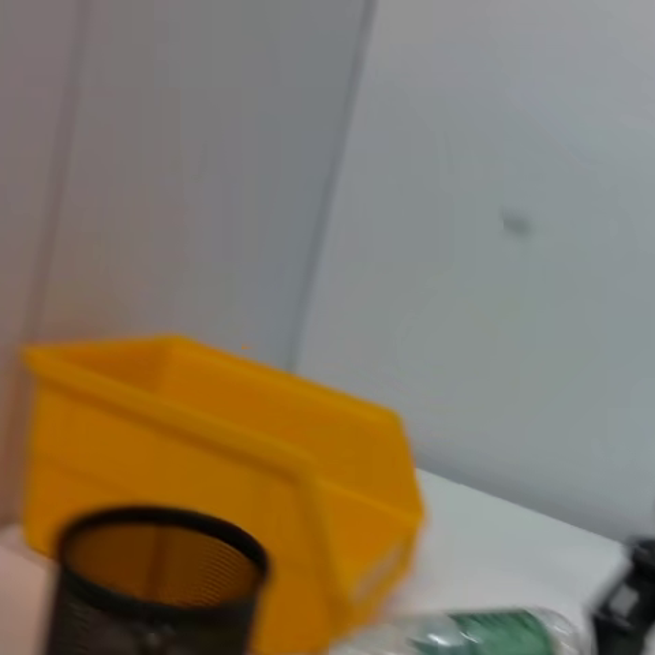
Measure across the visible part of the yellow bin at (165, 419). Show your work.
True size ≈ 24.0 cm
Edge pixels: (33, 425), (410, 563)
Size in the image = sqrt((410 - 33)^2 + (563 - 425)^2) = 401 px
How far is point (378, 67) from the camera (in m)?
0.851
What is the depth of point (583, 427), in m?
0.824
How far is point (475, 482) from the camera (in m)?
0.856
